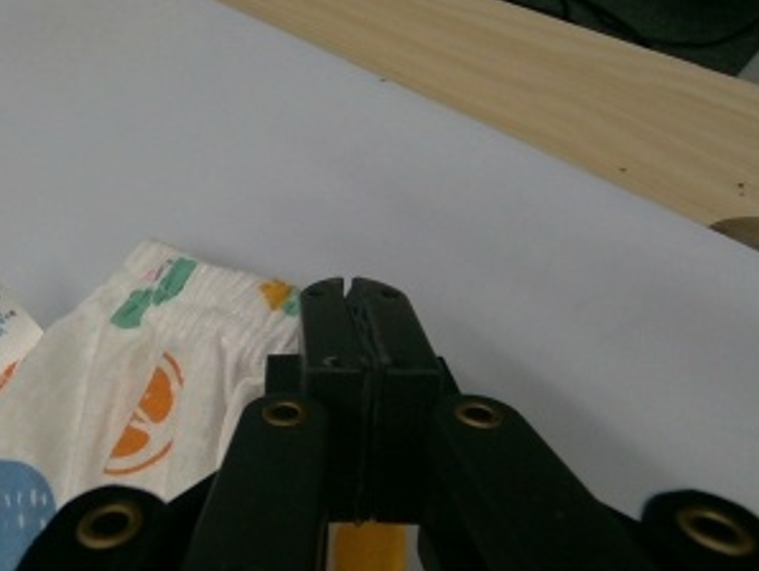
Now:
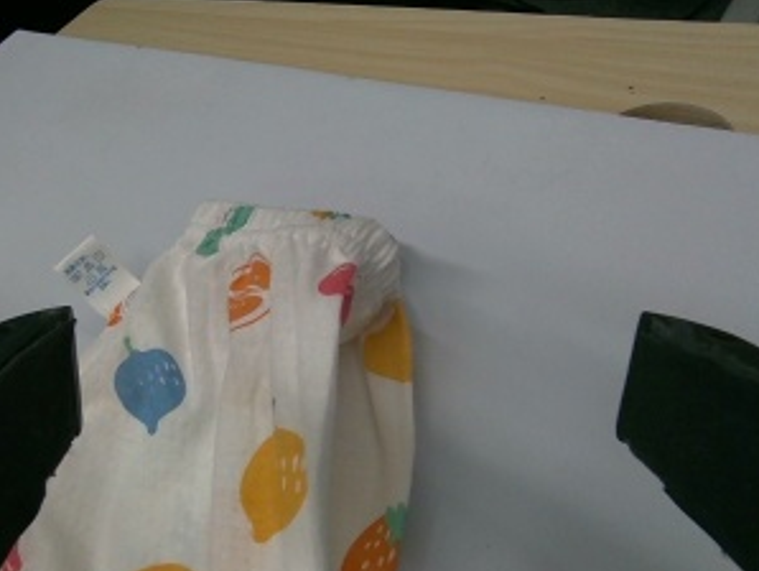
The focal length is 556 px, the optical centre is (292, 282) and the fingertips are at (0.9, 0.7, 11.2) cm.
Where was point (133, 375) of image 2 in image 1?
out of view
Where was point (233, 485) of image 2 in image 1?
out of view
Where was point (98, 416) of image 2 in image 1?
out of view
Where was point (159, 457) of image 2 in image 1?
out of view
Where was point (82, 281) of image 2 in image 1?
out of view
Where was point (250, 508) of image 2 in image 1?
out of view
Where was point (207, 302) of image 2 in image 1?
[111, 406]
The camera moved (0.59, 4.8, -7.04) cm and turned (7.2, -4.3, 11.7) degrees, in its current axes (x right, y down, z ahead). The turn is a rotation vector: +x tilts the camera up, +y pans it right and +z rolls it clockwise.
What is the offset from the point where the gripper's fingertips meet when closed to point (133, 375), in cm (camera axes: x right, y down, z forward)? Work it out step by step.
Match in image 1: out of view, so can't triangulate
Depth ≈ 20.2 cm
Right of the camera = (x − centre x) × depth ÷ focal length = (133 − 292) × 20.2 ÷ 556 = -5.8 cm
Down from the camera = (y − centre y) × depth ÷ focal length = (375 − 282) × 20.2 ÷ 556 = 3.4 cm
From the fingertips = (right, down, depth) − fingertips = (-5.8, 3.4, 20.2) − (0.9, 0.7, 11.2) = (-6.7, 2.7, 9.0) cm
Between the fingers? no
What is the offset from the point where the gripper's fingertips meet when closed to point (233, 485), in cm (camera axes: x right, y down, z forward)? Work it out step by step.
Match in image 1: out of view, so can't triangulate
Depth ≈ 16.6 cm
Right of the camera = (x − centre x) × depth ÷ focal length = (233 − 292) × 16.6 ÷ 556 = -1.8 cm
Down from the camera = (y − centre y) × depth ÷ focal length = (485 − 282) × 16.6 ÷ 556 = 6.1 cm
From the fingertips = (right, down, depth) − fingertips = (-1.8, 6.1, 16.6) − (0.9, 0.7, 11.2) = (-2.7, 5.4, 5.4) cm
Between the fingers? no
